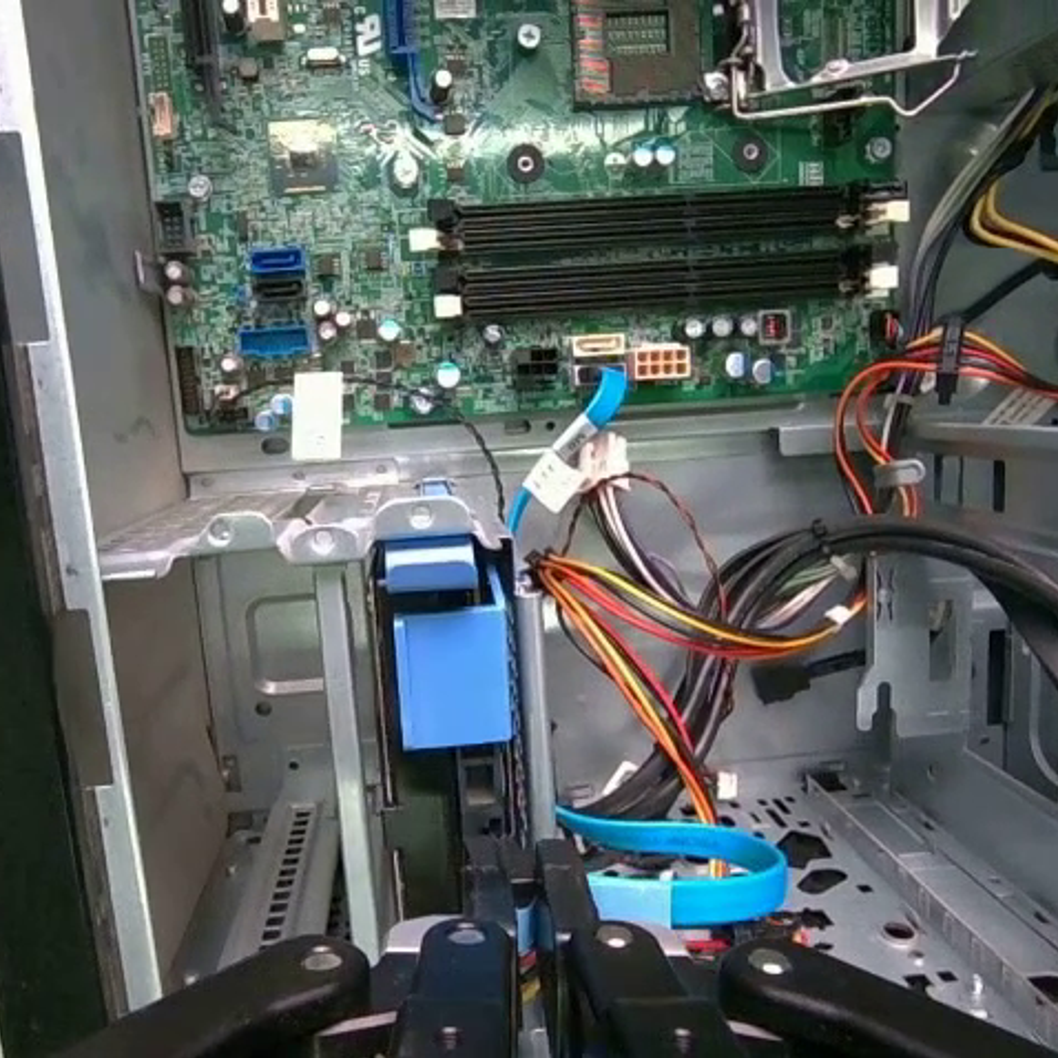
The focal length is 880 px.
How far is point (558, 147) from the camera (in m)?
0.284
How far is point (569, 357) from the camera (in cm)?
29.1
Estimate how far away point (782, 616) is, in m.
0.305
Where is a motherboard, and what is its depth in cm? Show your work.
Pixel: (461, 204)
Edges: (154, 218), (893, 181)
Size in pixels = sqrt((893 - 154)^2 + (218 - 181)^2) = 740 px
True size: about 24.0 cm
Distance from the camera = focal length * true size / size in pixels = 880 * 24.0 / 740 = 28.5 cm
